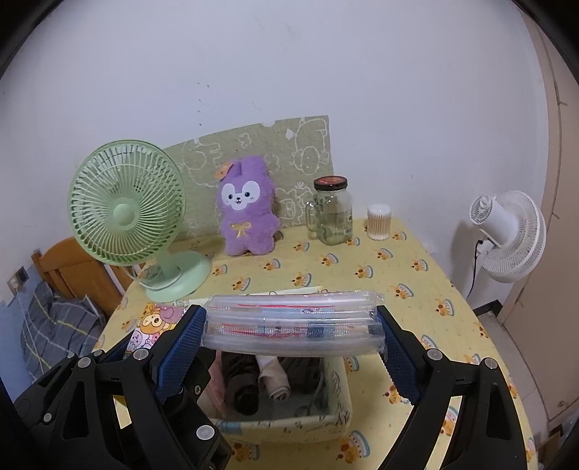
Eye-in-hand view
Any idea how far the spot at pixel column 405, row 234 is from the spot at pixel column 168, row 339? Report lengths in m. 0.526 m.
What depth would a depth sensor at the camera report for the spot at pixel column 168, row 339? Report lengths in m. 0.078 m.
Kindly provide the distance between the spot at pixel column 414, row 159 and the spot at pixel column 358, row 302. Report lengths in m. 0.562 m.
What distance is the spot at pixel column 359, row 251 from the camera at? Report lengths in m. 0.457 m.
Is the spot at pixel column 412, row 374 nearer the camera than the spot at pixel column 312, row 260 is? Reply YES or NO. YES.
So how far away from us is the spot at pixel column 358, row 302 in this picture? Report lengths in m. 0.110 m.
